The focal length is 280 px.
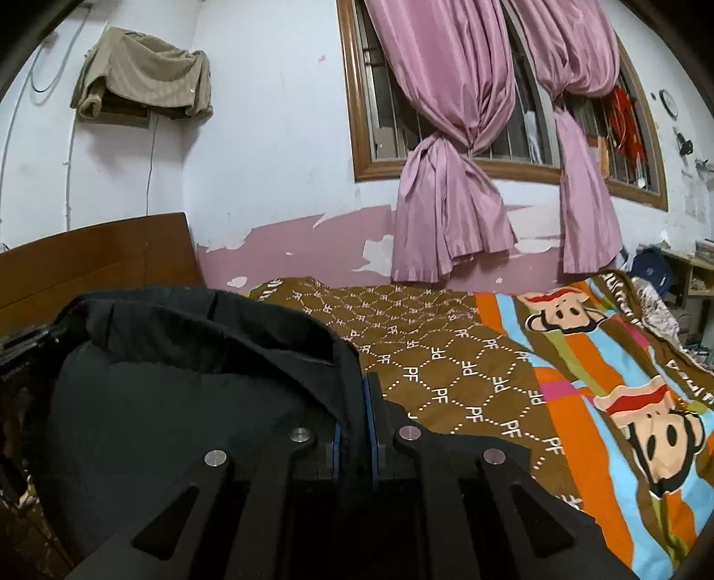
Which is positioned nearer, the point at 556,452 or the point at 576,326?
the point at 556,452

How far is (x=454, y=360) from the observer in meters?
0.471

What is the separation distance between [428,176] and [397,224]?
0.225m

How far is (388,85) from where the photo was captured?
881 millimetres

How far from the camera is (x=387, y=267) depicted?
1.108 m

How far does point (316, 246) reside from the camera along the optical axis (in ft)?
3.725

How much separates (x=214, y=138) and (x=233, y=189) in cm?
31.8

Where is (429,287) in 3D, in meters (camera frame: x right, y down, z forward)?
(0.305, -0.091, 1.046)

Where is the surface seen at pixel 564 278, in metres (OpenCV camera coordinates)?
(0.934, -0.143, 0.934)

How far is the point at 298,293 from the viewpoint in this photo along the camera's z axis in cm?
87.2

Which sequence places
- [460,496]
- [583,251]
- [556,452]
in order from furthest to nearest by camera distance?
[583,251]
[556,452]
[460,496]

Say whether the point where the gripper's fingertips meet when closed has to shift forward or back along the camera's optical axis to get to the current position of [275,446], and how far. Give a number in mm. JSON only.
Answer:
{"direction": "back", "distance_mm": 56}

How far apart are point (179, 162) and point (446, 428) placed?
1.577m

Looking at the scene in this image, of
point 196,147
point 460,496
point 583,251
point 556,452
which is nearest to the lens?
point 460,496

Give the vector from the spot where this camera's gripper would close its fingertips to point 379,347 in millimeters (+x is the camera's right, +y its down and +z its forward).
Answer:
(57, 42, 455)

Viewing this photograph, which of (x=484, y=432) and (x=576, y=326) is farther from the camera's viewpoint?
(x=576, y=326)

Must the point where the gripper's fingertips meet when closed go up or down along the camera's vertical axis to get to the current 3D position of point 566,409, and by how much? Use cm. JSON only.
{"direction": "down", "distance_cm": 10.9}

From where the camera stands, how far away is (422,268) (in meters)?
1.012

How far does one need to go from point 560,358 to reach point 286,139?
1.254m

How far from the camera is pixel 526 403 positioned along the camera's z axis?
33.5 centimetres

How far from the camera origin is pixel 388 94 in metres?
0.902

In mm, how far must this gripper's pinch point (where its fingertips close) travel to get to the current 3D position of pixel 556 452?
312

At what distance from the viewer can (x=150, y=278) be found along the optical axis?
0.905 m

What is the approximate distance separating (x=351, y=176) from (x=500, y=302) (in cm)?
73.4

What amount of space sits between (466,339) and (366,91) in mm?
1073

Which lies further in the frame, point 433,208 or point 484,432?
point 433,208

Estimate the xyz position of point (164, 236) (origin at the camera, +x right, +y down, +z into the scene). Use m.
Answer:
(-0.835, -0.330, 0.984)
